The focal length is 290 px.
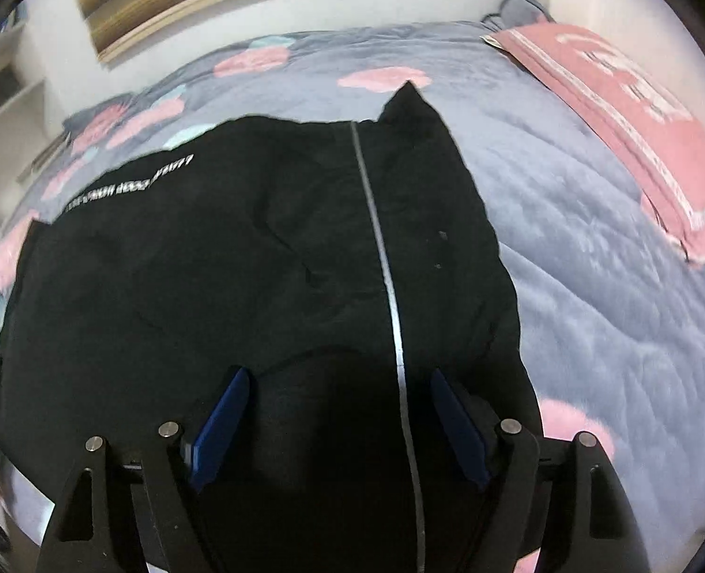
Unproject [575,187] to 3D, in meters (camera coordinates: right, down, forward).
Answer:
(0.257, -0.115, 0.245)

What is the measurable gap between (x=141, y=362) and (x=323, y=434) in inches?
3.68

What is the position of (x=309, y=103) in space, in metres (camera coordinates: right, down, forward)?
(-0.064, -0.289, 0.390)

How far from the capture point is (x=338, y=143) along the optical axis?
0.175 meters

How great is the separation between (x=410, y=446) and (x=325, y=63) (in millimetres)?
643

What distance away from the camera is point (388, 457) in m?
0.089

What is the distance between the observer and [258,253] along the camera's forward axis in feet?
0.435

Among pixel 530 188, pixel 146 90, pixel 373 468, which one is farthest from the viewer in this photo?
pixel 146 90

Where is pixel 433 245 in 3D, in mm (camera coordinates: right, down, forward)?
(40, -20, 139)

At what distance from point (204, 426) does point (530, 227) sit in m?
0.267

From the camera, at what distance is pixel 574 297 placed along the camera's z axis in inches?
6.76

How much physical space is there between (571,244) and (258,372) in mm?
260

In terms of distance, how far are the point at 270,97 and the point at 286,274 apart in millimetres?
471

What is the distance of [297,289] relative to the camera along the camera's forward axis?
0.126 m

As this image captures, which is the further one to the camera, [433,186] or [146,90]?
[146,90]

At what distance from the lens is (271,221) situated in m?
0.143

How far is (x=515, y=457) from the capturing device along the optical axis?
54mm

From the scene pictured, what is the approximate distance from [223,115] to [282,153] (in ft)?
1.294

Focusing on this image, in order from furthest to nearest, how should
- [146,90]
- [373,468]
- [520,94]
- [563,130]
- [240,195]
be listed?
[146,90] → [520,94] → [563,130] → [240,195] → [373,468]

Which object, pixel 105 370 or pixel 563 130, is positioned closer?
pixel 105 370

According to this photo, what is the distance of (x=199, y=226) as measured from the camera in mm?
136

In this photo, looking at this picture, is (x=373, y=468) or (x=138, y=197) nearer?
(x=373, y=468)

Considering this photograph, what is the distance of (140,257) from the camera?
13.0 centimetres
